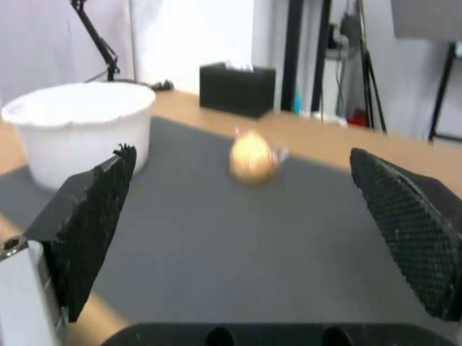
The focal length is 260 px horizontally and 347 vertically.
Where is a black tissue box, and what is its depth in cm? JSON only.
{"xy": [232, 90], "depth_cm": 74.5}
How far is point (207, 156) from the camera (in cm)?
53.1
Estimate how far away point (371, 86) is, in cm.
265.5
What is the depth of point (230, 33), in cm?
84.7
